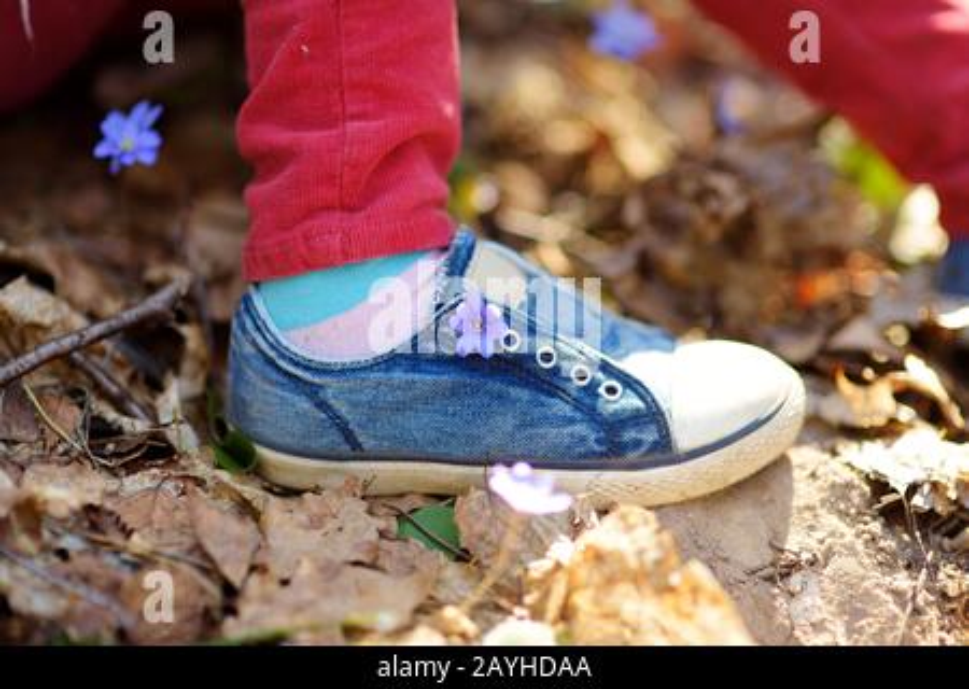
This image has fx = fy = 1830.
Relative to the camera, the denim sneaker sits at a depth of 24.8 in.
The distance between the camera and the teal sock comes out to 24.8 in.
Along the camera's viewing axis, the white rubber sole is 24.8 in out.
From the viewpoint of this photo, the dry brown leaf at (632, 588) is 22.5 in away.
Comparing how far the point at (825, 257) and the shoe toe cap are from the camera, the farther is the point at (825, 257).
